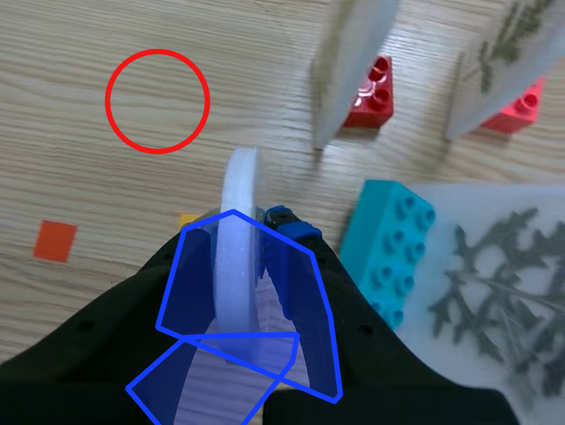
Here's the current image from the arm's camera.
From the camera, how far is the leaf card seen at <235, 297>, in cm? 8.0cm
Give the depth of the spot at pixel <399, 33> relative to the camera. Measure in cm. 20.3cm
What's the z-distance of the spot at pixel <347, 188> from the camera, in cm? 19.2cm
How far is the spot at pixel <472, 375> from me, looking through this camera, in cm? 13.2cm
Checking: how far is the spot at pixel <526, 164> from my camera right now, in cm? 19.4cm
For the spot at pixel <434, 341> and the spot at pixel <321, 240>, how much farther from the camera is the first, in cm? 4.5cm
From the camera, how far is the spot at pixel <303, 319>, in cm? 9.5cm
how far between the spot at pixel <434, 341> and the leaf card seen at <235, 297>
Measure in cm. 10.8cm
